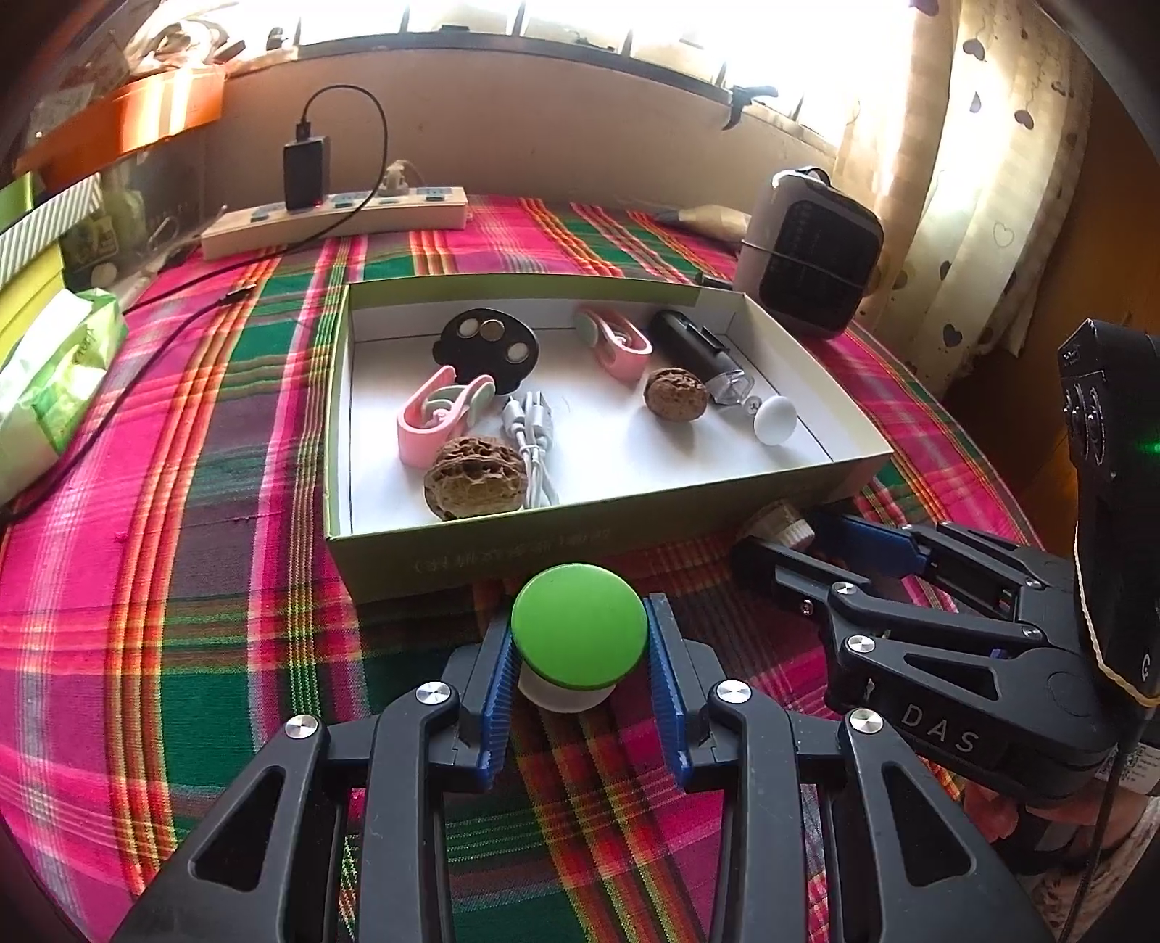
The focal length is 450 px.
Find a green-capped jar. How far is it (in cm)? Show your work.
Pixel: (578, 624)
Edge pixels: (514, 646), (648, 629)
Apparent span = √((648 - 514)² + (646 - 629)²) = 135 px
Actual span ≈ 3.2 cm
Depth = focal length × actual span / apparent span = 450 × 3.2 / 135 = 10.7 cm
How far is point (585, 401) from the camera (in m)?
0.204
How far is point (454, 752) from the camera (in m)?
0.067
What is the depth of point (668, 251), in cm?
40.7
